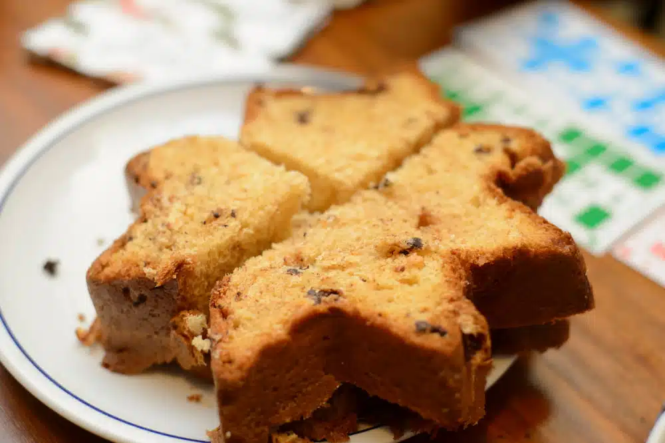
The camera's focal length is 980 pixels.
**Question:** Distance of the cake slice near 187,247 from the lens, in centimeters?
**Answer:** 31.5

